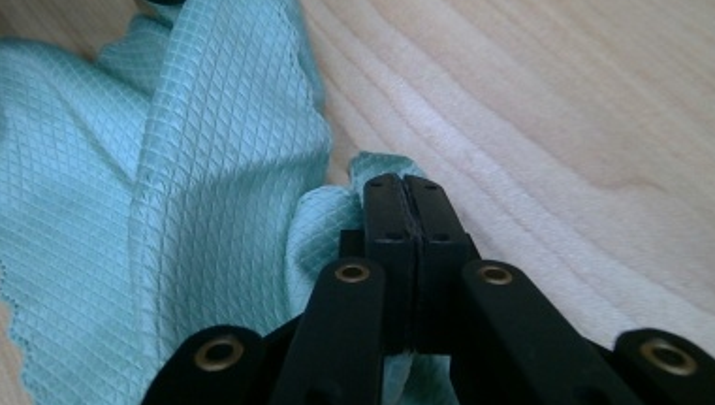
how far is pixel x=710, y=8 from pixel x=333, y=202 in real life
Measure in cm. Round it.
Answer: 14
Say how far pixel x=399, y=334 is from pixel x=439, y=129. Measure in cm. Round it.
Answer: 7
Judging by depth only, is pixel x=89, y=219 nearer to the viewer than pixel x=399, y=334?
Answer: no
